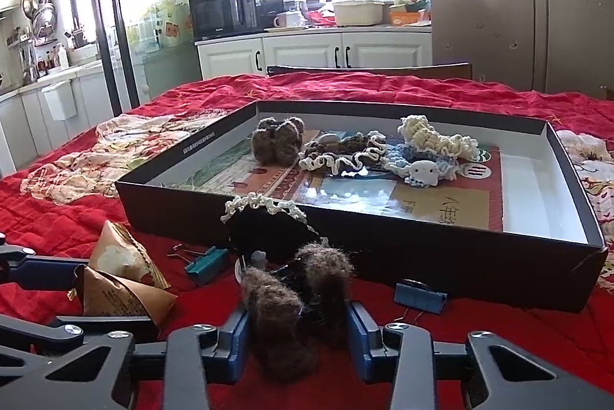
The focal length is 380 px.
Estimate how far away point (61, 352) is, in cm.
11.5
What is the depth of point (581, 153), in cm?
31.5
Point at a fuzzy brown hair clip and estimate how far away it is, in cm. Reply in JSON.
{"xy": [276, 142], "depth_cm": 33.1}
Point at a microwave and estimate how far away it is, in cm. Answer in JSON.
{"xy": [227, 12], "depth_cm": 189.4}
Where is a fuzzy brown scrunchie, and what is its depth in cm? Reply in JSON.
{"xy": [287, 356], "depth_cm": 12.8}
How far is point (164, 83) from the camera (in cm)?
201.3
